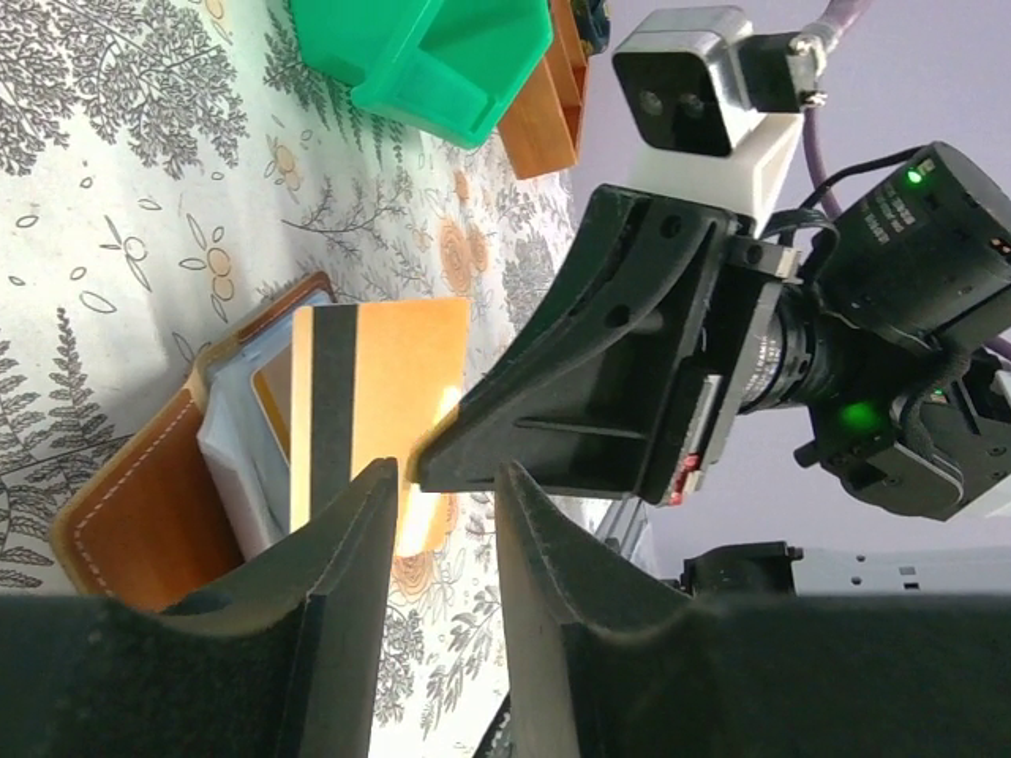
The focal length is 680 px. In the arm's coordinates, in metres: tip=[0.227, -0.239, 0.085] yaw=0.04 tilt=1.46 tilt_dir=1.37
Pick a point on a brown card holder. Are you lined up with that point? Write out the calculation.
Brown card holder: pixel (144, 536)
Going straight down, the gripper lands at: (192, 506)
Offset right in the picture ~ -0.013 m
Offset up in the picture ~ -0.010 m
Picture right, in the arm's axes = (cos(yaw), sin(yaw)) = (cos(0.04), sin(0.04)) = (0.999, 0.040)
Picture up, in the arm's axes = (-sin(yaw), cos(yaw)) = (-0.040, 0.999)
Move = offset right * picture right + offset up * picture up = -0.013 * (0.999, 0.040) + (-0.010) * (-0.040, 0.999) = (-0.013, -0.011) m
New position = tip + move = (0.227, -0.239) + (-0.013, -0.011) = (0.214, -0.250) m
Length of the move = sqrt((-0.013)**2 + (-0.011)**2) = 0.017 m
Lined up (within 0.02 m)? 0.017 < 0.02, so yes
